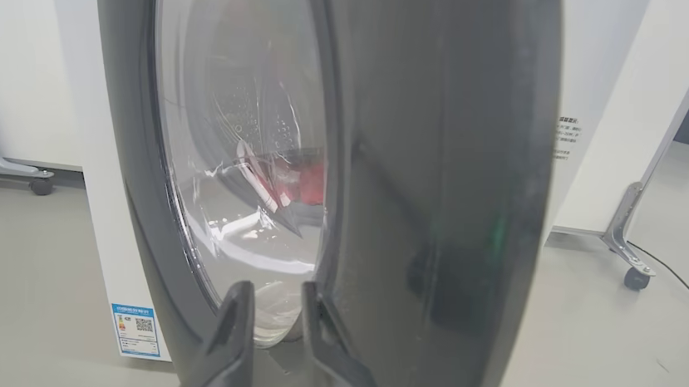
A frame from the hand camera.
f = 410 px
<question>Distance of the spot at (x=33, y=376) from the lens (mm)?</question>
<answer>443 millimetres</answer>
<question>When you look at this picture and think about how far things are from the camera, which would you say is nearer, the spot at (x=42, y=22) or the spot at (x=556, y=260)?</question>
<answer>The spot at (x=42, y=22)</answer>
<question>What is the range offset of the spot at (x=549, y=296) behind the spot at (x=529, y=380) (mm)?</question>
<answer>205 millimetres</answer>
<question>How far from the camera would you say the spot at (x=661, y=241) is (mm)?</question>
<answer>1191 millimetres</answer>
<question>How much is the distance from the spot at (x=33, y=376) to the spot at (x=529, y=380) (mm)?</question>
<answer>699 millimetres</answer>
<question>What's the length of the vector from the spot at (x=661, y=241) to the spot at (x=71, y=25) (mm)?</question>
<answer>1390 millimetres</answer>
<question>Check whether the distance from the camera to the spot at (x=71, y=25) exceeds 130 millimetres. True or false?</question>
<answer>True</answer>
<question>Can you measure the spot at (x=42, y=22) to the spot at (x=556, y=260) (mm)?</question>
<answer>1146 millimetres</answer>
